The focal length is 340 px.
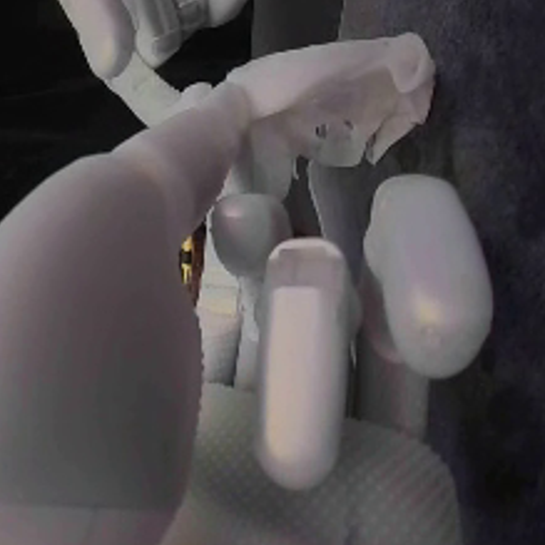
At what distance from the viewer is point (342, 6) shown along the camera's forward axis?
20.7 centimetres

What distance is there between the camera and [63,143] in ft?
3.236

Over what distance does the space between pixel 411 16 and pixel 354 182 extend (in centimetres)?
9.7

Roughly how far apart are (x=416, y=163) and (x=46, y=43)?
1.194m

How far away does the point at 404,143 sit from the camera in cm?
15.7

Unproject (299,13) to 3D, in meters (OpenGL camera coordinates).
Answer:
(0.037, 0.193, -0.290)

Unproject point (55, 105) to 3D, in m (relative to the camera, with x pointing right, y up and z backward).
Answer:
(-0.776, 0.494, -1.002)

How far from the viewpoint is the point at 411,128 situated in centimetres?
14.7

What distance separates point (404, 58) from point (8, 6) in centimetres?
119.9

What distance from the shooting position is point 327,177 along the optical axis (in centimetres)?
26.7

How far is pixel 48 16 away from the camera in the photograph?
2.527 feet

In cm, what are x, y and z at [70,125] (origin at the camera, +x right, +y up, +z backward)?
(-70.2, 42.1, -100.7)

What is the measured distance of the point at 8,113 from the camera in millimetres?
950

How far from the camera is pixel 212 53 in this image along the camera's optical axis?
3.461 ft

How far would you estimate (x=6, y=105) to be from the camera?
0.953 metres
